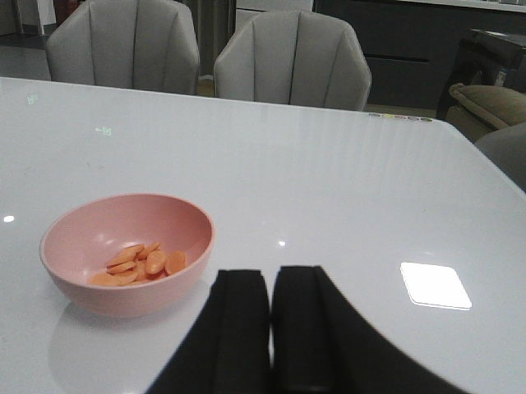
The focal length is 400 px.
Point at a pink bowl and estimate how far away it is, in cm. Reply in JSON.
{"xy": [94, 231], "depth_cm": 37.5}
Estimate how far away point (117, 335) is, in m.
0.32
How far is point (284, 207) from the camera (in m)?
0.51
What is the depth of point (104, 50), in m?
1.34
